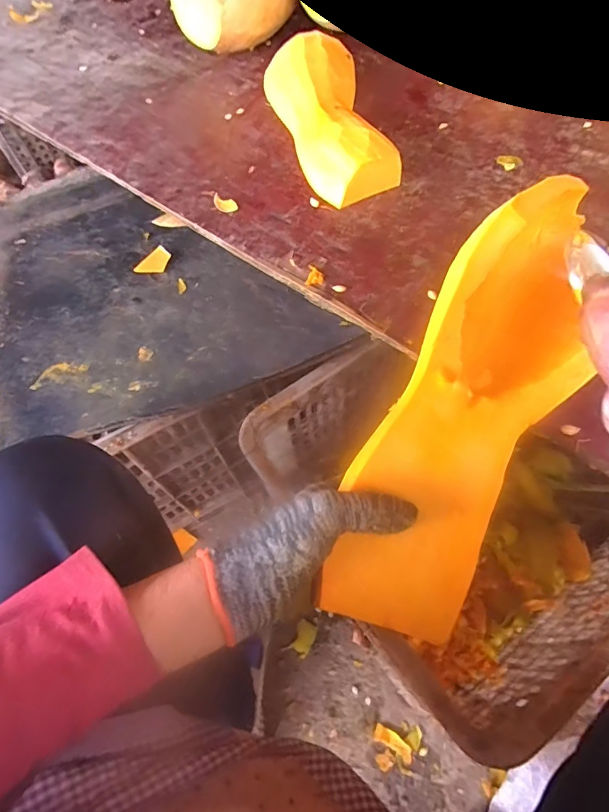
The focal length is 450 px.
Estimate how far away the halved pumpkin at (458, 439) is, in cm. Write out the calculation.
Endpoints: (582, 181), (357, 620)
Actual span ≈ 35.1 cm
Span in pixels = √((582 - 357)² + (620 - 181)²) = 493 px
Depth = focal length × actual span / span in pixels = 450 × 35.1 / 493 = 32.0 cm
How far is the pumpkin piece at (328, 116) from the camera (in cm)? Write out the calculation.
Endpoints: (291, 38), (369, 198)
Actual span ≈ 21.8 cm
Span in pixels = √((369 - 291)² + (198 - 38)²) = 178 px
Depth = focal length × actual span / span in pixels = 450 × 21.8 / 178 = 55.1 cm
